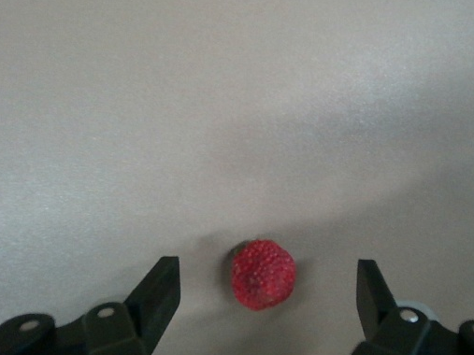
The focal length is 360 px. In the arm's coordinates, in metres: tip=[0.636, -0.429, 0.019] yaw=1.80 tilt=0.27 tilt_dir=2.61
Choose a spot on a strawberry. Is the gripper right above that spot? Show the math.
Strawberry: pixel (264, 269)
Going straight down, the gripper lands at: (268, 284)
Error right in the picture ≈ -0.002 m
Error up in the picture ≈ 0.008 m
Picture right, in the arm's axes = (cos(yaw), sin(yaw)) = (cos(1.80), sin(1.80)) = (-0.227, 0.974)
Picture up, in the arm's axes = (-sin(yaw), cos(yaw)) = (-0.974, -0.227)
Move = error right · picture right + error up · picture up = -0.002 · (-0.227, 0.974) + 0.008 · (-0.974, -0.227) = (-0.007, -0.004) m
Goal = tip + move = (0.636, -0.429) + (-0.007, -0.004) = (0.629, -0.433) m
Length of the move = √((-0.007)² + (-0.004)²) = 0.008 m
Lined up (within 0.02 m)? 0.008 < 0.02, so yes
